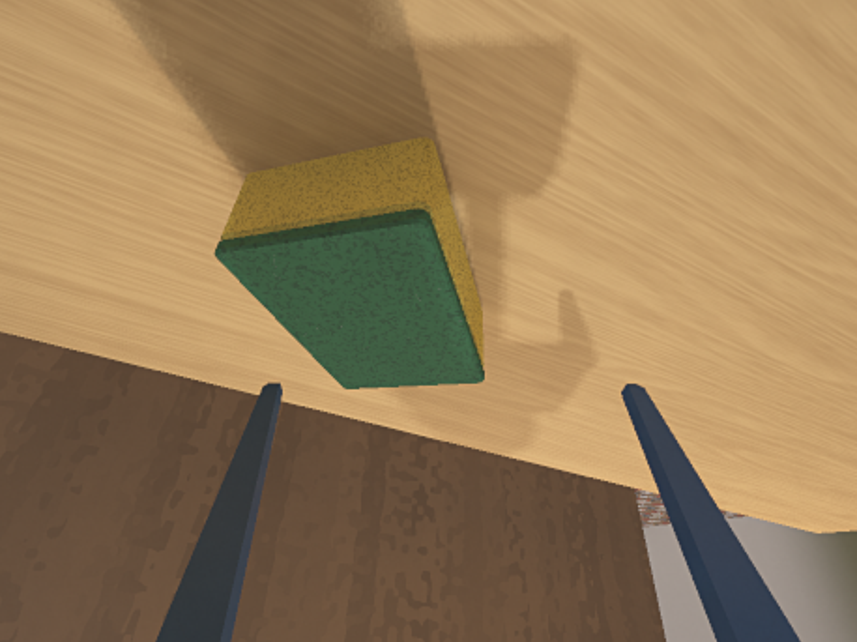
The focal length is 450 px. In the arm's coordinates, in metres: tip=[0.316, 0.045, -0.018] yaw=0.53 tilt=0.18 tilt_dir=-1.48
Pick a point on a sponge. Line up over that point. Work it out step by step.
Sponge: pixel (362, 264)
Where the gripper would land: (455, 190)
Error right in the image ≈ -0.031 m
Error up in the image ≈ 0.003 m
Image right, in the arm's axes = (cos(yaw), sin(yaw)) = (cos(0.53), sin(0.53)) = (0.863, 0.506)
Image up, in the arm's axes = (-sin(yaw), cos(yaw)) = (-0.506, 0.863)
Move = error right × image right + error up × image up = -0.031 × (0.863, 0.506) + 0.003 × (-0.506, 0.863) = (-0.028, -0.013) m
Target = tip + move = (0.316, 0.045) + (-0.028, -0.013) = (0.288, 0.032) m
Length of the move = √((-0.028)² + (-0.013)²) = 0.031 m
Lined up before moving (within 0.02 m)? 0.031 ≥ 0.02, so no
